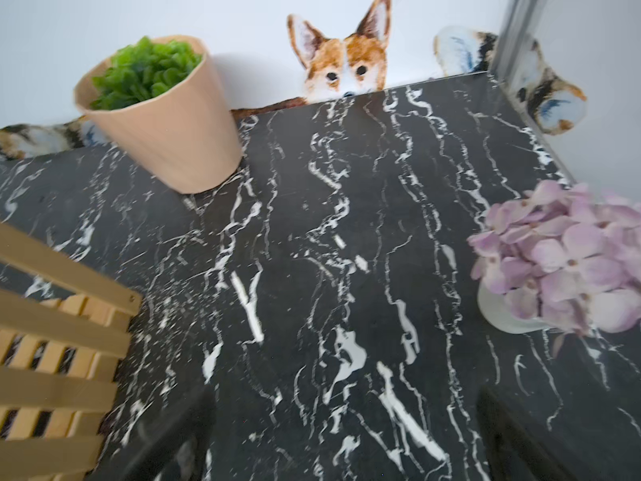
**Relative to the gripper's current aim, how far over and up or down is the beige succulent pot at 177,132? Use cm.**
Left: 17.6 cm, then up: 6.0 cm

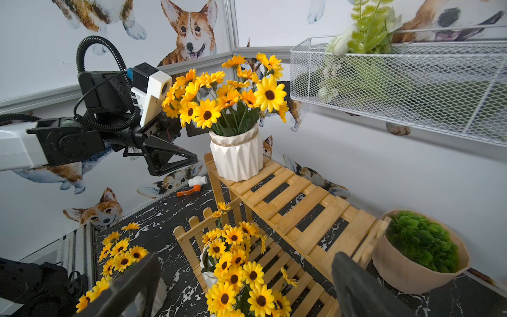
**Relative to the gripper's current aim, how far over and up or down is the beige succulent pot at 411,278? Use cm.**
Right: 32.4 cm, then down: 26.0 cm

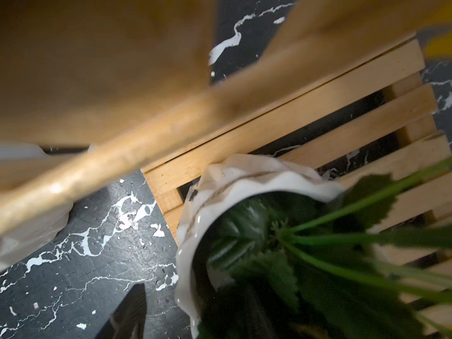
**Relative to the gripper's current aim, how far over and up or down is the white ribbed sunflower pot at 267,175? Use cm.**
Right: 2.7 cm, then up: 5.2 cm

